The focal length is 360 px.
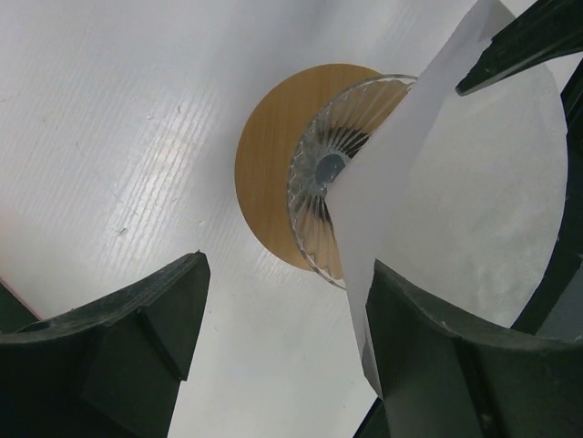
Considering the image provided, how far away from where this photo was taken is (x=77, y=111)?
0.855 feet

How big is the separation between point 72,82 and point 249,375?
0.289 m

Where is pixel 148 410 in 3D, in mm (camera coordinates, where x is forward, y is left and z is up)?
(92, 38, -49)

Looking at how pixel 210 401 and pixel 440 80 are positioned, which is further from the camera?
pixel 210 401

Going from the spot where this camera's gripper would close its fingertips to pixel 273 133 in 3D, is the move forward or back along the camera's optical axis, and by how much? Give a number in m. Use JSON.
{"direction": "forward", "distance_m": 0.043}

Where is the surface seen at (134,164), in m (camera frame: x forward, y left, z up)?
(0.277, 0.126, 0.045)

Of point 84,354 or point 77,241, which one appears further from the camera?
point 77,241

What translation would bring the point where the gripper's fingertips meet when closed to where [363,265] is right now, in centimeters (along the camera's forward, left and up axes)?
(-1.8, -3.0, 0.0)

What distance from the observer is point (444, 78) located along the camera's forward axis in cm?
12.0

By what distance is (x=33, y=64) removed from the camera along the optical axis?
0.248 m

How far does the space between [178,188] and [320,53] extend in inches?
6.24

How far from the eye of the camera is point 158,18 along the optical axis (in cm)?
25.8

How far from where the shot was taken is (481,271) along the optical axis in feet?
0.442

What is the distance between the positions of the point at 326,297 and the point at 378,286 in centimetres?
22.9

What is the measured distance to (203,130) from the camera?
28.2 cm

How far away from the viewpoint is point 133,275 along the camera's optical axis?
29.7 centimetres

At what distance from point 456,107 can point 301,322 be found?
0.262m

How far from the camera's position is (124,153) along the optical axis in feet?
0.899

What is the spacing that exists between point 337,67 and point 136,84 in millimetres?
161

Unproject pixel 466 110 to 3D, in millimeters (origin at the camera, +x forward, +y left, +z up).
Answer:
(124, -60, 39)

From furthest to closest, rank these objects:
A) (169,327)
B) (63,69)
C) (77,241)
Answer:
(77,241) → (63,69) → (169,327)

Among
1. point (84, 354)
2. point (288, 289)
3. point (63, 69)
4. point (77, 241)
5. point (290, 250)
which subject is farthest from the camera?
point (288, 289)

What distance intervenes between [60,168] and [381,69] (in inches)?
10.53

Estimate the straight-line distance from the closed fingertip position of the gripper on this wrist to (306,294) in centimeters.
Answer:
19.4

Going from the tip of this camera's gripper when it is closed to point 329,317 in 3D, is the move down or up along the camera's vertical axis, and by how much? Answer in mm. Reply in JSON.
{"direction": "down", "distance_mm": 76}

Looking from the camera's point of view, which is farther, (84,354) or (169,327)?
(169,327)

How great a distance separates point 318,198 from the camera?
0.209 meters
